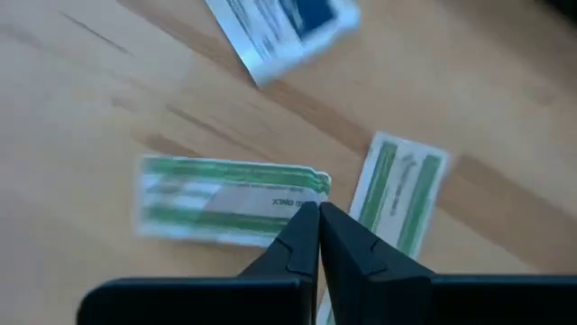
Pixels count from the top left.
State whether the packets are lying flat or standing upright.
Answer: Lying flat
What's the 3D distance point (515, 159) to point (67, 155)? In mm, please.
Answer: 190 millimetres
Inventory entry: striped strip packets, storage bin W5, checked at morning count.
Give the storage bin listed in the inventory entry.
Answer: W5
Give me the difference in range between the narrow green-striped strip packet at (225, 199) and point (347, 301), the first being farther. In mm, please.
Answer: 53 millimetres
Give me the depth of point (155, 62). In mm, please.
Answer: 120 millimetres
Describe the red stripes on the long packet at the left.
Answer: Its stripes are green, not red
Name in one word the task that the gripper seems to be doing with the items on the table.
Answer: Grasping
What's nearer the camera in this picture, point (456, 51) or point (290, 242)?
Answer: Point (290, 242)
